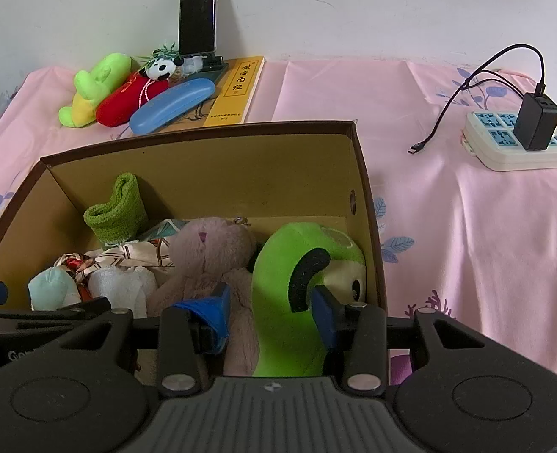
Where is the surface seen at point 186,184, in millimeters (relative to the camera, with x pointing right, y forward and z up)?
(-86, 285, 39)

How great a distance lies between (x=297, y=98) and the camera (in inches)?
17.61

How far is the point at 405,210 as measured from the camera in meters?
0.297

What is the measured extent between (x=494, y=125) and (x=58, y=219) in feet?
1.762

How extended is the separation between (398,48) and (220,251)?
0.519m

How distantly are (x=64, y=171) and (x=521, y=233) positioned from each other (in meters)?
0.481

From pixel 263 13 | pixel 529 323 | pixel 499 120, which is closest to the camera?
pixel 529 323

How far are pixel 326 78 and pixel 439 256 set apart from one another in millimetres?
361

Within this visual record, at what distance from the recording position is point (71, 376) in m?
0.051

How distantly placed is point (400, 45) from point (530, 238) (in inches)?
16.80

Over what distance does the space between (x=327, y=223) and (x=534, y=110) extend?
10.95 inches

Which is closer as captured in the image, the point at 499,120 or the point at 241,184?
the point at 241,184

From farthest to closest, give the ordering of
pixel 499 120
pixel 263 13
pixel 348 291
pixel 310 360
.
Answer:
pixel 263 13
pixel 499 120
pixel 348 291
pixel 310 360

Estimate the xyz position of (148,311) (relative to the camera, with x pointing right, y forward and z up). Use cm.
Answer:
(-9.2, 20.7, -6.1)

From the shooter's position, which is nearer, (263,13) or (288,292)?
(288,292)

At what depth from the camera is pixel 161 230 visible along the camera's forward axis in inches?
12.18

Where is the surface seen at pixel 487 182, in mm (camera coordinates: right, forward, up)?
(242, 307, 48)

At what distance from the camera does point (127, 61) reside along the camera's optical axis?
1.777ft

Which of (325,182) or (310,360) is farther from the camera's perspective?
(325,182)

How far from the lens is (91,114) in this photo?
0.490 meters

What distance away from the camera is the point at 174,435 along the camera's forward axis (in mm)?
42

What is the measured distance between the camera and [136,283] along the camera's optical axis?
0.211 meters

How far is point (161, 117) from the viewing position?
1.372ft
